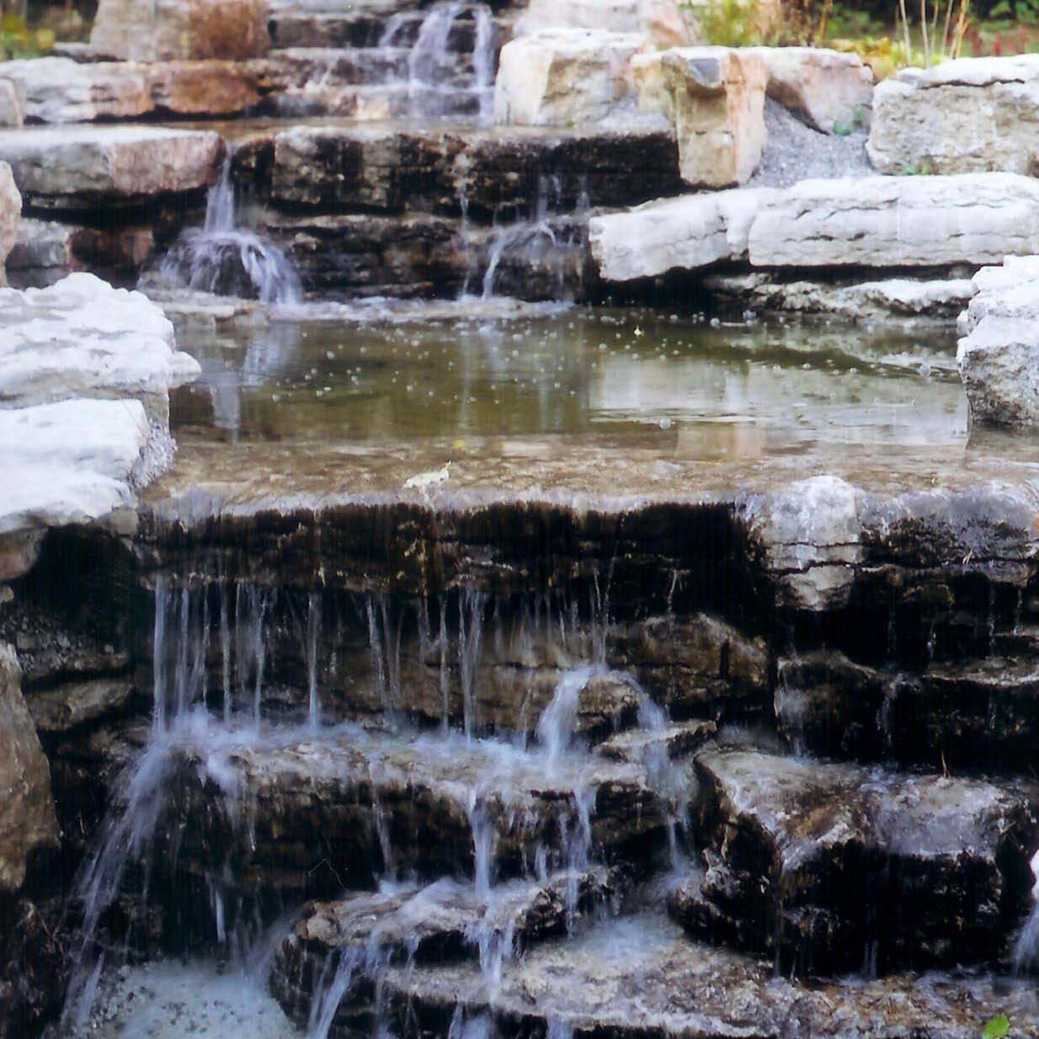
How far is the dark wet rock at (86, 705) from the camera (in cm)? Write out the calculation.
Opposite edges: (31, 717), (133, 688)
True size ≈ 30.3 cm
Size in the image = sqrt((133 - 31)^2 + (717 - 688)^2) = 106 px
Focal length ≈ 1530 px
Depth = focal length * true size / size in the image = 1530 * 30.3 / 106 = 437.3 cm
